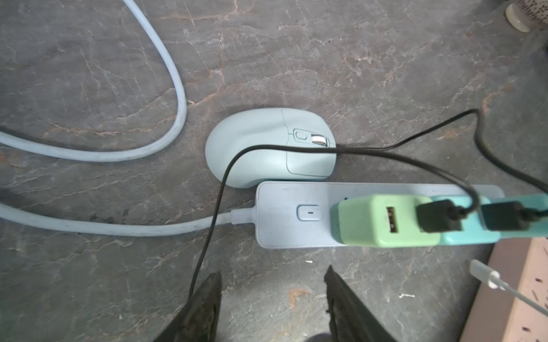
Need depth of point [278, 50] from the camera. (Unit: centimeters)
Approximately 20.7 cm.

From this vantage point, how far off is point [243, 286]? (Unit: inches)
Approximately 5.7 in.

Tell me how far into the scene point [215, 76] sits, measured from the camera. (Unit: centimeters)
Approximately 18.6 cm.

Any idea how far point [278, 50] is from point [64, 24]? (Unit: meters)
Approximately 0.195 m.

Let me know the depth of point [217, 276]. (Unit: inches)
Approximately 3.5 in.

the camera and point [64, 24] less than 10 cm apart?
No.

